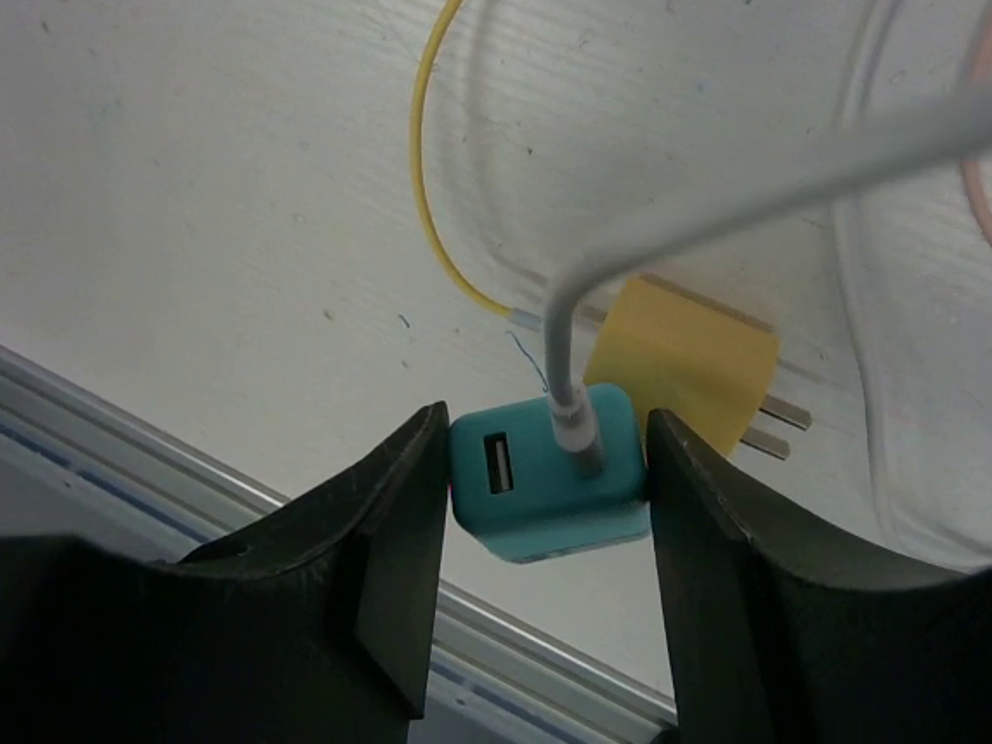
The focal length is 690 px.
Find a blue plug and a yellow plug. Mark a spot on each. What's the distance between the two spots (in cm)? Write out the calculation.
Blue plug: pixel (521, 493), depth ≈ 13.0 cm
Yellow plug: pixel (684, 358), depth ≈ 16.2 cm
Gap across the image ≈ 4.5 cm
Depth gap = 16.2 - 13.0 = 3.2 cm
Total distance = sqrt(gap across the image^2 + depth gap^2) = sqrt(4.5^2 + 3.2^2) = 5.5 cm
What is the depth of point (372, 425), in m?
0.258
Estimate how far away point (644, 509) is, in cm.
13.5
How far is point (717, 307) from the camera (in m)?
0.180
